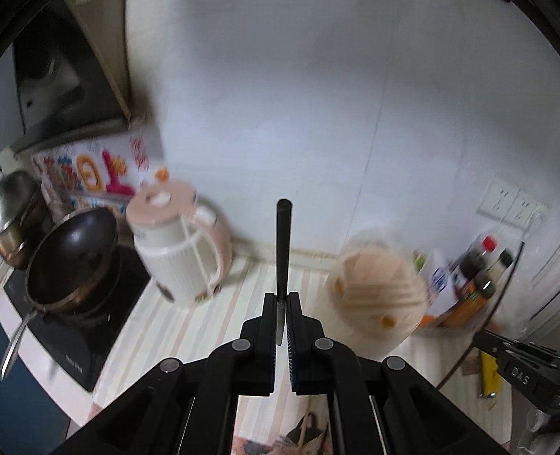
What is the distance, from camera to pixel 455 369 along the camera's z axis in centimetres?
29.7

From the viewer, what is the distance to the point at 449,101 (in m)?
0.21

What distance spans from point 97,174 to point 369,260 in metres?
0.63

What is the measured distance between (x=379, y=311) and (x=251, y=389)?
0.681 feet

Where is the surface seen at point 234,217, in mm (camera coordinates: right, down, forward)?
(-93, -20, 457)

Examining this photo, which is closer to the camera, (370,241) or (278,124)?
(278,124)

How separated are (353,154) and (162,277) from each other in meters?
0.36

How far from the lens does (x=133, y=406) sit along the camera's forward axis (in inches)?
1.60

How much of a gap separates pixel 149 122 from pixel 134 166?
0.405 ft

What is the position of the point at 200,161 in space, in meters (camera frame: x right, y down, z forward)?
(-0.140, -0.118, 0.379)

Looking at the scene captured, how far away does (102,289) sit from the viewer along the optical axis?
33.1cm

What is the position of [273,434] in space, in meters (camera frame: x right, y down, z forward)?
(-0.010, 0.317, 0.244)

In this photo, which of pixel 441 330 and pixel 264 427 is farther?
pixel 441 330

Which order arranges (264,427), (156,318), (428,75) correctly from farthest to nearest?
1. (156,318)
2. (264,427)
3. (428,75)

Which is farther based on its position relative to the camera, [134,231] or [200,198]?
[200,198]

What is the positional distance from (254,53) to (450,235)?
1.472ft

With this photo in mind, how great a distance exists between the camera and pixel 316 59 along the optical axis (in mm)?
230

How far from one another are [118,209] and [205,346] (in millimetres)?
432

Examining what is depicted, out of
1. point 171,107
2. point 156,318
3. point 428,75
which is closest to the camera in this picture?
point 428,75

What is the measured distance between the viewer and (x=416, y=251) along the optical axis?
40.0 centimetres

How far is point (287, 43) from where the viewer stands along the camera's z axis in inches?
8.68

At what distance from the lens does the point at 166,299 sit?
0.41m

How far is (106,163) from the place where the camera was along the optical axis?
411 millimetres
